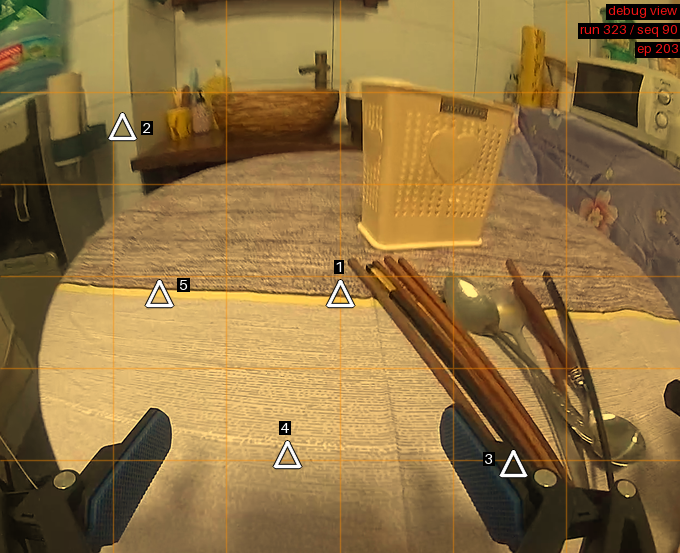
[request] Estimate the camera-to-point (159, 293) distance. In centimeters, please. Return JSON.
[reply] {"result_cm": 24.3}
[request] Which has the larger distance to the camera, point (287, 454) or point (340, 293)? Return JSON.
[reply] {"result": "point (340, 293)"}
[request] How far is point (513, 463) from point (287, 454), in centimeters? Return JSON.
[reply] {"result_cm": 10.8}
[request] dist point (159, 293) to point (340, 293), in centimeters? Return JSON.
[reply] {"result_cm": 14.7}
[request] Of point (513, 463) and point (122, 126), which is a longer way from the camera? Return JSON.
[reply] {"result": "point (122, 126)"}
